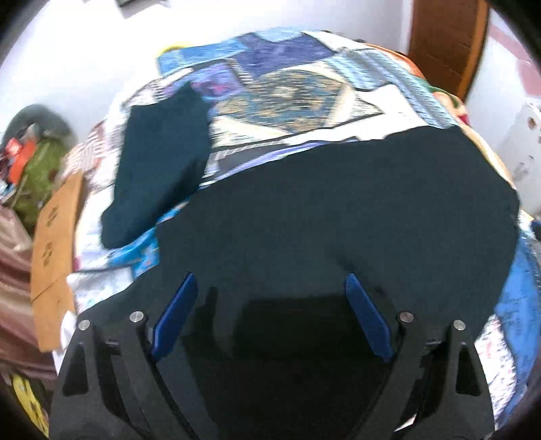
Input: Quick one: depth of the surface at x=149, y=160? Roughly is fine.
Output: Roughly 28 cm
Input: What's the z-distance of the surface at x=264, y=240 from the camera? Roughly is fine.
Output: Roughly 14 cm
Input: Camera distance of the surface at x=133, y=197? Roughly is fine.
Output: Roughly 26 cm
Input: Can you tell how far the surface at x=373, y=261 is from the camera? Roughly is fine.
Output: Roughly 10 cm
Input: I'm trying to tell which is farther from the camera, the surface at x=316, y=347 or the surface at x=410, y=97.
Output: The surface at x=410, y=97
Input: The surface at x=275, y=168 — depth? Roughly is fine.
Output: Roughly 16 cm
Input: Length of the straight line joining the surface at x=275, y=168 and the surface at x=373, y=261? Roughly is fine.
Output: Roughly 10 cm
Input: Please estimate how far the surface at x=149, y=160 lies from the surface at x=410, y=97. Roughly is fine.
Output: Roughly 46 cm
